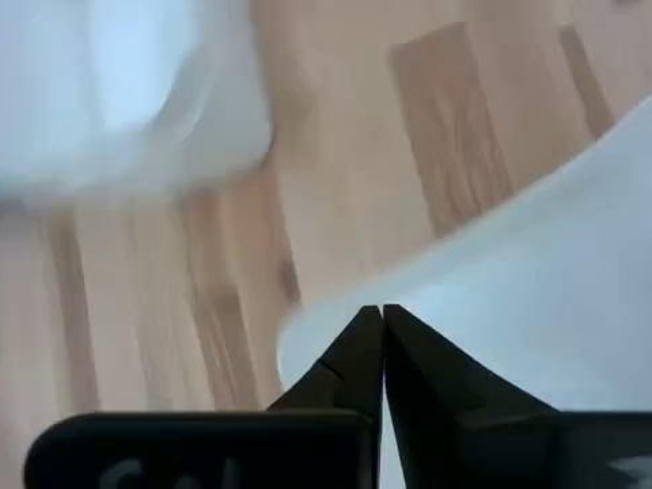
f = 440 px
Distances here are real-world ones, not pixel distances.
### Estimate the distance that separates the spot at 561,101 and the spot at 341,41.
5.4 in

### Depth to the spot at 378,35, please.
10.7 in

### Find the distance between the spot at 14,431 and the camera.
13.9 in

### Estimate the camera's range to the spot at 573,266.
8.7 in

